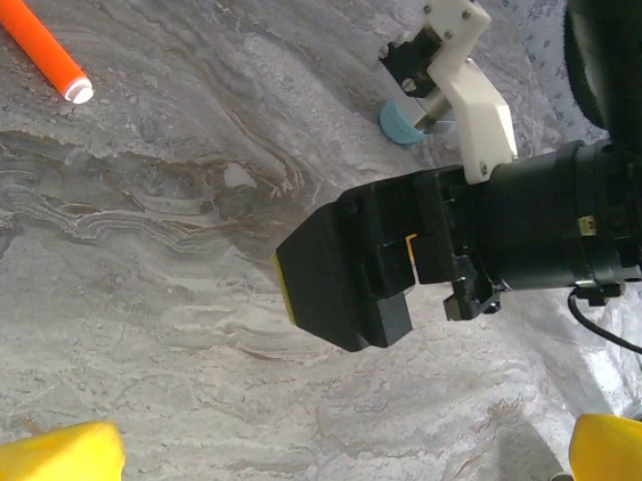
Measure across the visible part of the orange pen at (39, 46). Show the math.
Actual size: about 1.5 cm
Opposite edges: (29, 55), (52, 35)
Size in pixels = sqrt((52 - 29)^2 + (55 - 35)^2) = 30 px
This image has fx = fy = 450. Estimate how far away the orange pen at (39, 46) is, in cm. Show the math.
Distance from the camera = focal length * actual size / size in pixels = 450 * 1.5 / 30 = 22.5 cm
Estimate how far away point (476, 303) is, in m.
0.178
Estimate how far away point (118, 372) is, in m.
0.203
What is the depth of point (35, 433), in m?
0.177
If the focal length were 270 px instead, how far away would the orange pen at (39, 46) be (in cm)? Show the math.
Distance from the camera = focal length * actual size / size in pixels = 270 * 1.5 / 30 = 13.5 cm
